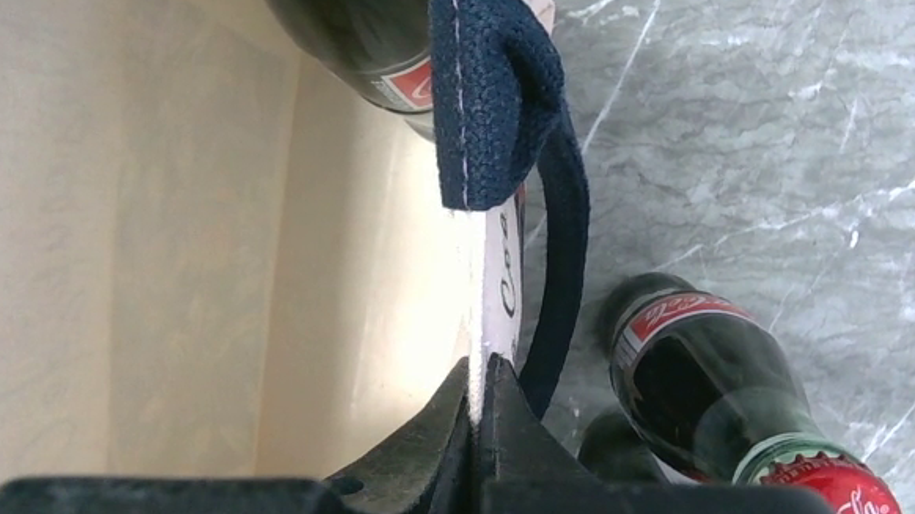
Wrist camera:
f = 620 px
aligned with the bottle @ <708, 390> within 3 cm?

no

I need to center on the red cap. Shift left or right?

right

How far forward, along the gripper's axis, is the bottle @ <708, 390> from the tips of the jaws in centimeters?

0.8 cm

